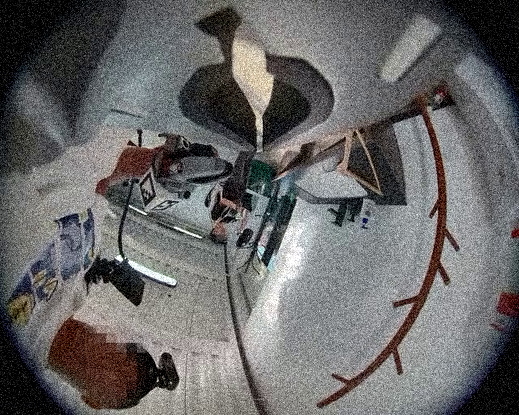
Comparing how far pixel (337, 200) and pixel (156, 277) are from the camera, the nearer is pixel (337, 200).
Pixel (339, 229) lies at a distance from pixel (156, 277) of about 95.3 inches.
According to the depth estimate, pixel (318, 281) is 30.0 inches from the camera.
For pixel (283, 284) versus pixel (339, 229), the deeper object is pixel (283, 284).
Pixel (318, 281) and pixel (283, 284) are 16.7 inches apart.
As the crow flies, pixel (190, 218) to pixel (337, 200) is 188.4 inches.
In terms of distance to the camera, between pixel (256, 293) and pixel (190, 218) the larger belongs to pixel (190, 218).
